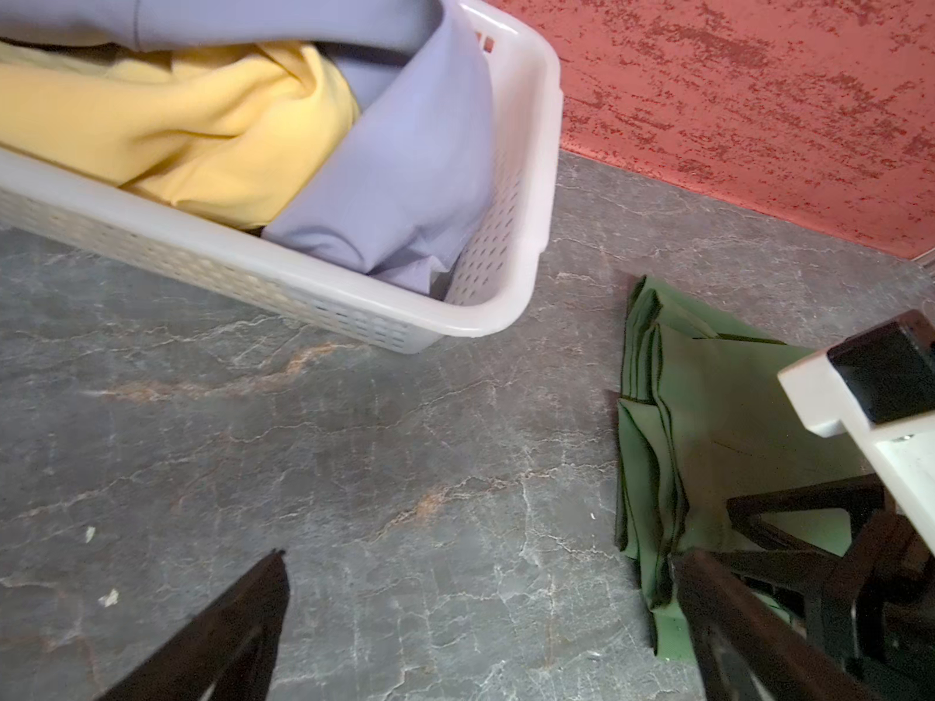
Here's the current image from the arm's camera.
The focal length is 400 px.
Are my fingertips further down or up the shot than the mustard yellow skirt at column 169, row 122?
Down.

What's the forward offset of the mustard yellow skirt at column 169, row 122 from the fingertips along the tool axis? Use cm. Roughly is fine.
11 centimeters.

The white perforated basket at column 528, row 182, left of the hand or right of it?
Right.

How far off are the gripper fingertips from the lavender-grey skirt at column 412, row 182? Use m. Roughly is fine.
0.15 meters.

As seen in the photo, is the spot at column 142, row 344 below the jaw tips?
No.

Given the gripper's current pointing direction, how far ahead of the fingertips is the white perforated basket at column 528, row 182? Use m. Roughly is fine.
0.17 meters.

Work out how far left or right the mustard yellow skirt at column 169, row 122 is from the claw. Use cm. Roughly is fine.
Left 12 centimeters.

